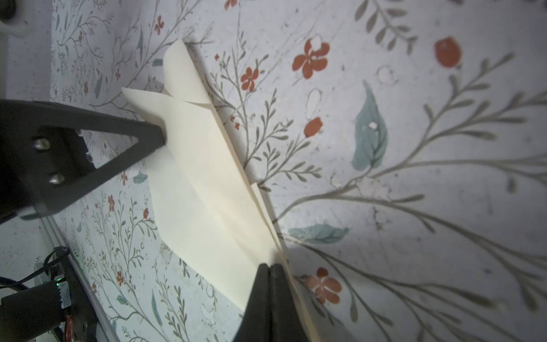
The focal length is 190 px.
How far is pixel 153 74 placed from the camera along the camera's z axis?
0.537 ft

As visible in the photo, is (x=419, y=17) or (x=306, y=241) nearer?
(x=419, y=17)

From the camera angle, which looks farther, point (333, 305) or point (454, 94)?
point (333, 305)

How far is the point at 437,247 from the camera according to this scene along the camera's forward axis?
64mm

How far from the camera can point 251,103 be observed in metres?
0.106

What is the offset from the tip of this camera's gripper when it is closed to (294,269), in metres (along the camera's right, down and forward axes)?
(0.012, -0.003, -0.001)

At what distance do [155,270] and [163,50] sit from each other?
17.4 centimetres

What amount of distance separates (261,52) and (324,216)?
3.32 inches

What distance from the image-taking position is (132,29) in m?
0.184

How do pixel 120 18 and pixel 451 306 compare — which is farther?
pixel 120 18

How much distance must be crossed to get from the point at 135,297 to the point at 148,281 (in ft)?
0.119

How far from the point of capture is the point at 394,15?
7.0 centimetres

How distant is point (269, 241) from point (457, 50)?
0.100 m

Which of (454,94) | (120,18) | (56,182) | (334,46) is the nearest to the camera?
(454,94)

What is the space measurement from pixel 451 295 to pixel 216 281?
0.381 feet

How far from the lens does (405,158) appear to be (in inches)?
2.70

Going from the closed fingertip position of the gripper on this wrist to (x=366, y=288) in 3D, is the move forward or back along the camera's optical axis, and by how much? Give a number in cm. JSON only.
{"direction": "back", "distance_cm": 1.8}

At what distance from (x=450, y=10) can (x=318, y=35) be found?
4.4cm

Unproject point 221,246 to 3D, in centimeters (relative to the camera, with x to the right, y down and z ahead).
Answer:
(-3.2, 4.6, 11.8)

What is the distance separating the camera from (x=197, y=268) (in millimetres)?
133

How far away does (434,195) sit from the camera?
0.211 ft

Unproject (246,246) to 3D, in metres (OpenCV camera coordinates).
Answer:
(-0.014, 0.042, 0.107)

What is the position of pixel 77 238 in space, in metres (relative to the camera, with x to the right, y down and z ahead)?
(-0.304, 0.105, 0.296)

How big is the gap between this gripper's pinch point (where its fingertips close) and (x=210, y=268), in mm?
51

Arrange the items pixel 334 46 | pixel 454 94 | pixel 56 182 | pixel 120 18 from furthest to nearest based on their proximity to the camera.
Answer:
1. pixel 120 18
2. pixel 56 182
3. pixel 334 46
4. pixel 454 94

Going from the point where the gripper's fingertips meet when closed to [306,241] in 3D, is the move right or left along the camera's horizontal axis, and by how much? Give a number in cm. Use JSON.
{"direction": "right", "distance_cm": 1.7}

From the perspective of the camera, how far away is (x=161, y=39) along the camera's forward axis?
0.511ft
